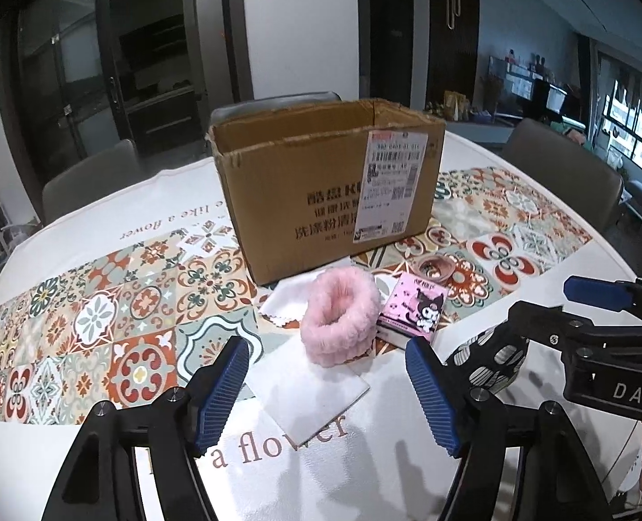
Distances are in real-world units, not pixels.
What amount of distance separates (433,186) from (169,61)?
3687mm

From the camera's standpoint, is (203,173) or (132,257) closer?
(132,257)

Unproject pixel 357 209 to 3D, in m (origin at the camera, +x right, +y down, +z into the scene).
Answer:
(0.037, -0.053, 0.279)

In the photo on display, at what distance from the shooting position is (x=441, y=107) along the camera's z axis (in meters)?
2.15

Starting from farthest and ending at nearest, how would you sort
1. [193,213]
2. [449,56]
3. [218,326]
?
[449,56] → [193,213] → [218,326]

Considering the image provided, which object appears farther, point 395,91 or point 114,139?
point 395,91

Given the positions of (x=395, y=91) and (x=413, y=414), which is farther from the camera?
(x=395, y=91)

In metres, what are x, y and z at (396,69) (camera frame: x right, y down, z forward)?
(0.846, -2.207, 2.507)

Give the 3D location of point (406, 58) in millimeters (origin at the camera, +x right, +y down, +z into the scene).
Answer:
(900, -2190, 2255)

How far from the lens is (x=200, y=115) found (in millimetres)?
1413

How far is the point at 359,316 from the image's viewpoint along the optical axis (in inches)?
7.87

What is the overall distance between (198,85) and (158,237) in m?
1.42

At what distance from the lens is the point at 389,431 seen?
0.18 metres

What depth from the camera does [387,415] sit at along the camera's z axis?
0.631 ft

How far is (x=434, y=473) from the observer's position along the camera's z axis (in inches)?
5.92

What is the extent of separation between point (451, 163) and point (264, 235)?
18.97 inches

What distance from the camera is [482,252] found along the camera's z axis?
32.5cm

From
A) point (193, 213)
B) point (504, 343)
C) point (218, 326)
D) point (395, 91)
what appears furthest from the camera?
point (395, 91)

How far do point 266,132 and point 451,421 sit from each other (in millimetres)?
355

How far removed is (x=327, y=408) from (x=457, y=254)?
247 mm

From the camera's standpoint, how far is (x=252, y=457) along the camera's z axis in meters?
0.17

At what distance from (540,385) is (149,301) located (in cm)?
45.0

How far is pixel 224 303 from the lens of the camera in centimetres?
28.7
